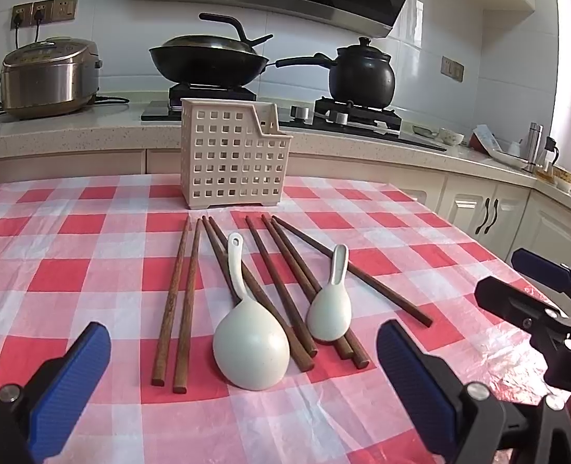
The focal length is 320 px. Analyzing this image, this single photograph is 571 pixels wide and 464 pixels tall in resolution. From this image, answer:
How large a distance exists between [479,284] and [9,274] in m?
0.387

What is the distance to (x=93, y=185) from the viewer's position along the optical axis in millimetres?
463

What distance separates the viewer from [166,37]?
35.09 inches

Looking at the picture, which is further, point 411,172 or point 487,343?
point 411,172

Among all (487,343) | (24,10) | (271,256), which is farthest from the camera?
(24,10)

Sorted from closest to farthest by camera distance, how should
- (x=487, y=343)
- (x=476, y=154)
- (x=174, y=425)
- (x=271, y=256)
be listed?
1. (x=174, y=425)
2. (x=487, y=343)
3. (x=271, y=256)
4. (x=476, y=154)

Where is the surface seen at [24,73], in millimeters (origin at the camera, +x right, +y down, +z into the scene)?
(-577, -370, 482)

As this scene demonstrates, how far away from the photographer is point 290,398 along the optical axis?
18.9 cm

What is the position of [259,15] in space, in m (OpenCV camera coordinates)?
(-0.067, -0.772, 0.958)

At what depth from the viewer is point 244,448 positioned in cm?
15.0

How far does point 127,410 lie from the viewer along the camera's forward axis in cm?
15.4

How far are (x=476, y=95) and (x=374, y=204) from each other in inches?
56.28

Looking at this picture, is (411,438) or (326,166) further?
(326,166)

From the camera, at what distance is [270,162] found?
17.61 inches

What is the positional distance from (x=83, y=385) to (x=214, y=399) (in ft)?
0.374

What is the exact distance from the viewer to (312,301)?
0.283m

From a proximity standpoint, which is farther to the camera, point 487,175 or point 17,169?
point 487,175

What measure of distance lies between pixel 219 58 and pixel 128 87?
1.633 feet

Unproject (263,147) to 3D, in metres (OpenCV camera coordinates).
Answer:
(-0.029, -0.117, 0.432)

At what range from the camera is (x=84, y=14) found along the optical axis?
2.421 ft

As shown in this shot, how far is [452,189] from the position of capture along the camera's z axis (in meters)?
0.837

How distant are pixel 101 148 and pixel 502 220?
4.147 feet

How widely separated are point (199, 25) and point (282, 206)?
32.84 inches
